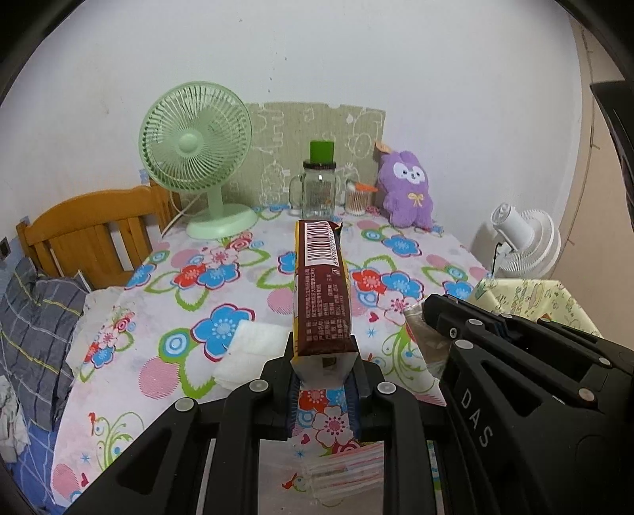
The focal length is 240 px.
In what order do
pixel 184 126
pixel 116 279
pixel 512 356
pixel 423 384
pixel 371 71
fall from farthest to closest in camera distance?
pixel 116 279
pixel 371 71
pixel 184 126
pixel 423 384
pixel 512 356

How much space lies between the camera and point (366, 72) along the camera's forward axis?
453 mm

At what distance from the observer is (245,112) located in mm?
335

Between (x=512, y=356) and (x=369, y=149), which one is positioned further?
(x=369, y=149)

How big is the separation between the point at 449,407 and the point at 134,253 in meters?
0.852

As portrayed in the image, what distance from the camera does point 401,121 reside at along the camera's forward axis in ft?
1.780

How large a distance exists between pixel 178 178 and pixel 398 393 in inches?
18.06

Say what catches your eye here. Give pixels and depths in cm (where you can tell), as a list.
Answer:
- folded white cloth [250, 349]: 23.7 cm
- flowered tablecloth [222, 278]: 37.2 cm
- purple plush toy [406, 186]: 53.8 cm
- glass jar [317, 186]
- green fan [195, 158]: 34.3 cm
- brown snack packet [321, 289]: 9.2 cm

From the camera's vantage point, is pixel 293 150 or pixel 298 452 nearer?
pixel 298 452

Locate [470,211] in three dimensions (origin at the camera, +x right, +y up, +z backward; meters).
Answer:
(0.538, 0.233, -0.729)

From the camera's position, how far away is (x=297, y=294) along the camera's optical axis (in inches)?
3.64

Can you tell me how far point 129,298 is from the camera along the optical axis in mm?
313

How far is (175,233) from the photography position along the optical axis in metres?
0.501

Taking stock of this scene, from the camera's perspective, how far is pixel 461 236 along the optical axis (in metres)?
0.786

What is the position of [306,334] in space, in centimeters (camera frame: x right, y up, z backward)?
(-0.5, -1.9, -8.1)

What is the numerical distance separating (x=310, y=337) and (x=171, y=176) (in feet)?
1.418

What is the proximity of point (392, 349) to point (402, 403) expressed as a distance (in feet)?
0.733

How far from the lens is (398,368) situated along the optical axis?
252 mm
